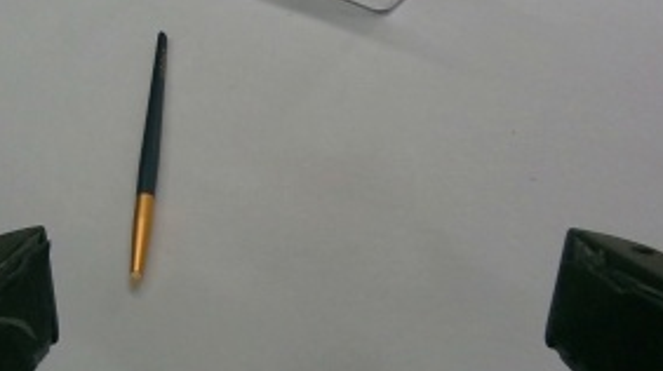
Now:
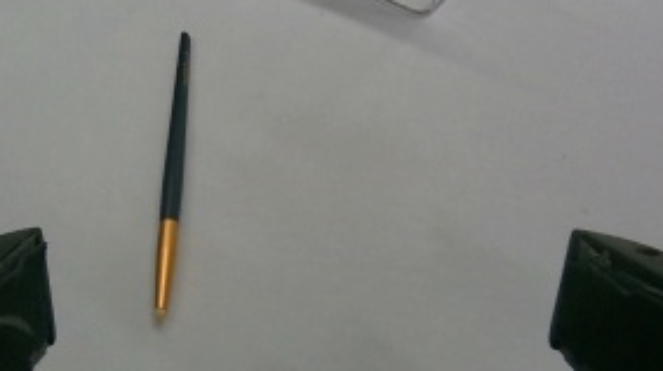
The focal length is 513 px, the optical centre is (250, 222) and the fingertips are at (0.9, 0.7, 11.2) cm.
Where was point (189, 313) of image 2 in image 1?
[168, 302]
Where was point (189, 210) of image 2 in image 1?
[165, 192]
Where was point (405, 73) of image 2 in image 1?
[367, 65]
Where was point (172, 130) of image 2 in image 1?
[148, 119]
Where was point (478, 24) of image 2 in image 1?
[434, 21]
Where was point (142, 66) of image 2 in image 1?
[121, 63]
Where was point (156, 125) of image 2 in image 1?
[134, 115]
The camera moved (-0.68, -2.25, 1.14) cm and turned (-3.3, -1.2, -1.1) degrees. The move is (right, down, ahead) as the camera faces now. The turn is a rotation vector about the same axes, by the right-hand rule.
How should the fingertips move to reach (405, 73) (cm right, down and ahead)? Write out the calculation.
In image 1: (367, 65)
Lens distortion: small
With the camera's turn undone = (367, 65) rotated by (3.3, 1.2, 1.1) degrees = (384, 34)
Shift in y = 34 − 73 = -39 px
Pixels from centre = 34 − 222 = -188 px
Depth = (focal length × move down − pixels from centre × move ahead) / shift = (513 × (-2.25) − (-188) × 1.14) / (-39) = (-1154.25 − (-214.32)) / (-39) = -939.93 / (-39) = 24.1 cm
Right of the camera = (x − centre x) × depth / focal length = (405 − 250) × 24.1 / 513 = 7.3 cm
Down from the camera = (y − centre y) × depth / focal length = (73 − 222) × 24.1 / 513 = -7.0 cm
Offset = (right, down, depth) − fingertips = (7.3, -7.0, 24.1) − (0.9, 0.7, 11.2) = (6.4, -7.7, 12.9) cm
Between the fingers? no
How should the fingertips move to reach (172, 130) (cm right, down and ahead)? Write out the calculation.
In image 1: (148, 119)
Lens distortion: small
With the camera's turn undone = (148, 119) rotated by (3.3, 1.2, 1.1) degrees = (160, 86)
Shift in y = 86 − 130 = -44 px
Pixels from centre = 86 − 222 = -136 px
Depth = (focal length × move down − pixels from centre × move ahead) / shift = (513 × (-2.25) − (-136) × 1.14) / (-44) = (-1154.25 − (-155.04)) / (-44) = -999.21 / (-44) = 22.7 cm
Right of the camera = (x − centre x) × depth / focal length = (172 − 250) × 22.7 / 513 = -3.5 cm
Down from the camera = (y − centre y) × depth / focal length = (130 − 222) × 22.7 / 513 = -4.1 cm
Offset = (right, down, depth) − fingertips = (-3.5, -4.1, 22.7) − (0.9, 0.7, 11.2) = (-4.4, -4.8, 11.5) cm
Between the fingers? no
